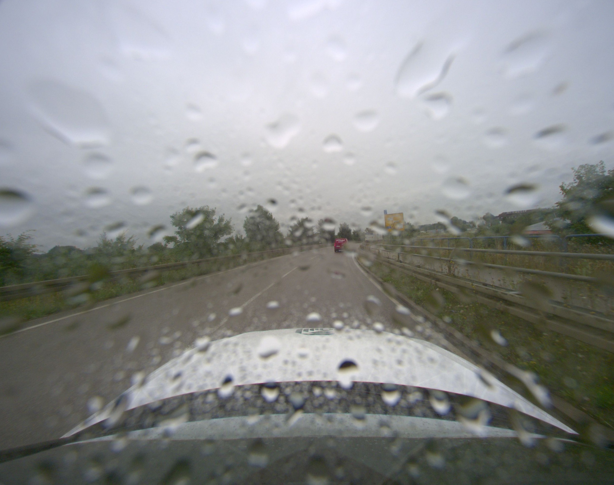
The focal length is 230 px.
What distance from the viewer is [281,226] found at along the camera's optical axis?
33374 millimetres

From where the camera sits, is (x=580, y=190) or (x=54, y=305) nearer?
(x=54, y=305)

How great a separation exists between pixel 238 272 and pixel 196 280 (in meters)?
2.49

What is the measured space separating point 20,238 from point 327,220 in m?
60.7

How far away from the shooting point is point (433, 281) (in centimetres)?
531

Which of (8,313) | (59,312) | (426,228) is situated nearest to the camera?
(8,313)

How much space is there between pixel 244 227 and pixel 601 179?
106 ft

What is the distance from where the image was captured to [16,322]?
4.67 metres

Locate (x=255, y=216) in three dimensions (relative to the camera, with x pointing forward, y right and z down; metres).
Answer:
(31.25, -7.56, -3.28)

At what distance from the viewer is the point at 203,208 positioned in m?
19.0

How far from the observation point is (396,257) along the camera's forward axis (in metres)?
9.96

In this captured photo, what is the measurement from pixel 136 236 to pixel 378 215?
42.6 metres

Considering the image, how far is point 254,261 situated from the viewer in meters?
18.8

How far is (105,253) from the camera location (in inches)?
534

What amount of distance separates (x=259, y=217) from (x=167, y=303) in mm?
26210

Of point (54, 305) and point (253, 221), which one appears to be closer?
point (54, 305)

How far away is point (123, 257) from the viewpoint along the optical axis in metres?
13.7

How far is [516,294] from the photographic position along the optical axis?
332 centimetres

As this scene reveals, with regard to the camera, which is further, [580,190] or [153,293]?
[580,190]

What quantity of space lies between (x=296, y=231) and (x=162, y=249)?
118ft

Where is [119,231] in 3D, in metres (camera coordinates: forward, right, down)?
(14.30, -11.96, -0.61)

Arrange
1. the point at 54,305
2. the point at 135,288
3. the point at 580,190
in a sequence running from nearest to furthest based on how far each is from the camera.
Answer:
the point at 54,305, the point at 135,288, the point at 580,190

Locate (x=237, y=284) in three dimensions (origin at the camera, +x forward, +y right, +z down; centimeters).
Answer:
(839, -268, 157)
